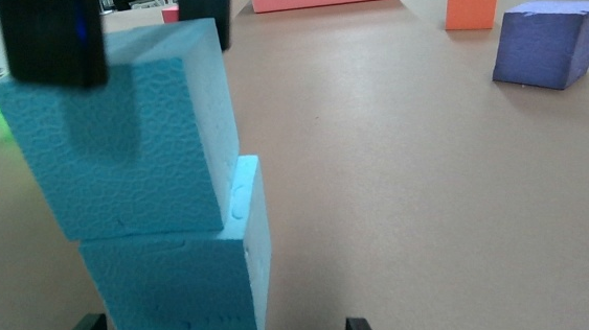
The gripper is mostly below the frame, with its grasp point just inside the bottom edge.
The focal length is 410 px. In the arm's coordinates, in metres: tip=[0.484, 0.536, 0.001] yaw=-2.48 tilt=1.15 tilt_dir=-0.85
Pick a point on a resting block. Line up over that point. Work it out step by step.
Resting block: at (543, 48)
Where the gripper would land: (230, 325)
Error right in the image ≈ 0.263 m
Error up in the image ≈ 0.239 m
Image right, in the arm's axes = (cos(yaw), sin(yaw)) = (cos(-2.48), sin(-2.48)) = (-0.789, -0.614)
Image up, in the arm's axes = (-sin(yaw), cos(yaw)) = (0.614, -0.789)
Move = error right × image right + error up × image up = 0.263 × (-0.789, -0.614) + 0.239 × (0.614, -0.789) = (-0.061, -0.350) m
New position = tip + move = (0.484, 0.536) + (-0.061, -0.350) = (0.423, 0.186) m
Distance to move = √((-0.061)² + (-0.350)²) = 0.355 m
Already lined up (within 0.02 m)? 0.355 ≥ 0.02, so no
